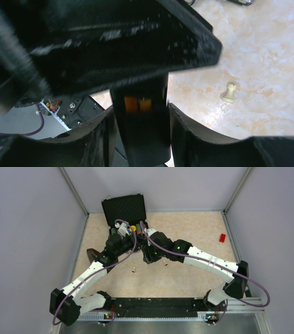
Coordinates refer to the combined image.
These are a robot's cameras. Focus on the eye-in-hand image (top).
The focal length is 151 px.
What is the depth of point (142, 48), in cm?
6.7
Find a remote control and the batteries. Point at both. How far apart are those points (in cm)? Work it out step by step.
Remote control: pixel (144, 146), depth ≈ 11.9 cm
Batteries: pixel (138, 104), depth ≈ 10.1 cm
Offset in the image plane ≈ 3.6 cm
Depth offset = 11.9 − 10.1 = 1.8 cm
Straight-line distance = √(offset in the image plane² + depth offset²) = √(3.6² + 1.8²) = 4.0 cm
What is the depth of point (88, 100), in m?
0.41
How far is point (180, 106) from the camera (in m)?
0.35
